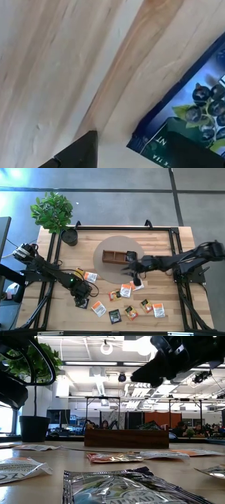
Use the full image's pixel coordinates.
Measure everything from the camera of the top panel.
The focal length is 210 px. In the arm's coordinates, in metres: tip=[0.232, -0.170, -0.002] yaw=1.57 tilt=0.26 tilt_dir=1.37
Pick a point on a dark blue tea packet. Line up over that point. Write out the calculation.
Dark blue tea packet: pixel (214, 110)
Going straight down, the gripper lands at: (136, 142)
Gap right in the picture ≈ 0.036 m
Gap up in the picture ≈ 0.018 m
Picture right, in the arm's axes = (cos(yaw), sin(yaw)) = (cos(1.57), sin(1.57)) = (0.001, 1.000)
Picture up, in the arm's axes = (-sin(yaw), cos(yaw)) = (-1.000, 0.001)
Move = gap right × picture right + gap up × picture up = 0.036 × (0.001, 1.000) + 0.018 × (-1.000, 0.001) = (-0.018, 0.036) m
New position = tip + move = (0.232, -0.170) + (-0.018, 0.036) = (0.214, -0.134) m
Length of the move = √((-0.018)² + 0.036²) = 0.040 m
Lined up before the move (within 0.02 m)? 0.040 ≥ 0.02, so no
